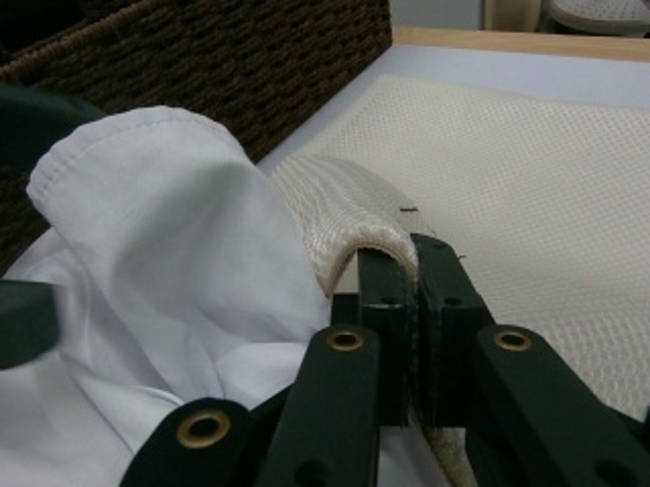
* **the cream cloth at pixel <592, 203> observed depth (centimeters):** 22.6
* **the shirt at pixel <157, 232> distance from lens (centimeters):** 10.1
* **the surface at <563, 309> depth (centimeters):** 18.5
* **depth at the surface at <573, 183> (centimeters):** 23.9
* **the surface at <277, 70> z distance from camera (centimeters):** 32.0
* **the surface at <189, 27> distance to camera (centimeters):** 26.0
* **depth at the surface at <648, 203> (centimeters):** 21.5
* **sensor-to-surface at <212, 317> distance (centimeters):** 11.5
